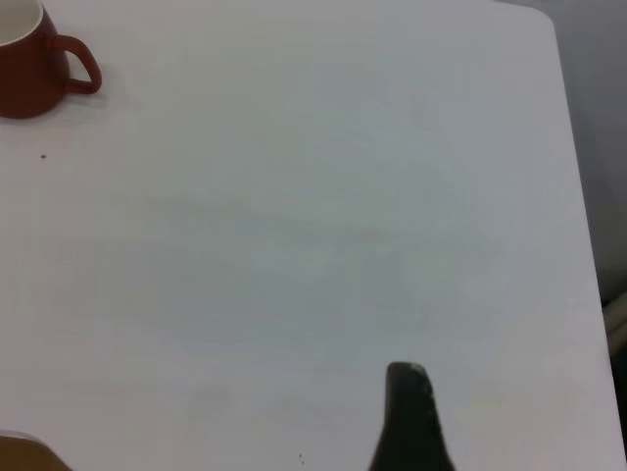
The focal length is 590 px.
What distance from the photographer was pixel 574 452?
1.404 feet

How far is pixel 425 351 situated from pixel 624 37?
1.634 feet

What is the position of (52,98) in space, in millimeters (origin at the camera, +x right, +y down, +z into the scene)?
(-219, -122, 515)

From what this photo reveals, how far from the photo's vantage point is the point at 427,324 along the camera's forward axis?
1.534 feet

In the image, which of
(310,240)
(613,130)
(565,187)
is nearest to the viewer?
(310,240)

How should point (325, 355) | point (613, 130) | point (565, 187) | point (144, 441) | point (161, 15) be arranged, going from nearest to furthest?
point (144, 441) → point (325, 355) → point (565, 187) → point (161, 15) → point (613, 130)

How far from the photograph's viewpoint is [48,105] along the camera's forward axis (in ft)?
1.700

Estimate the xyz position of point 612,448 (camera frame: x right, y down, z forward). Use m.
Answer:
(0.219, 0.150, 0.432)

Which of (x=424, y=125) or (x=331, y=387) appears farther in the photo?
(x=424, y=125)

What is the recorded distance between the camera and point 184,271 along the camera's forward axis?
47.1 centimetres

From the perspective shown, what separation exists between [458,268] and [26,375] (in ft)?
1.108

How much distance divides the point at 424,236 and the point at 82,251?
0.279 metres

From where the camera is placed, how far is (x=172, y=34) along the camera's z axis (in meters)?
0.601

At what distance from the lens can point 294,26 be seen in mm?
625

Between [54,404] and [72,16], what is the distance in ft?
1.280

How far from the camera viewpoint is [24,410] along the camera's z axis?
1.337 ft

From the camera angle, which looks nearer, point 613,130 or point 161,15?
point 161,15

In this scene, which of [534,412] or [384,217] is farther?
[384,217]

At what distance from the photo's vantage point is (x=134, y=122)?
541mm

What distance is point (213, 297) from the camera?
0.462 metres

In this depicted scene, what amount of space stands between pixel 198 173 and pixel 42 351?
0.624 feet

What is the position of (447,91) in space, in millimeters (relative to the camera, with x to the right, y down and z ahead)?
(139, -149, 598)

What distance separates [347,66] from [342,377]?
322mm
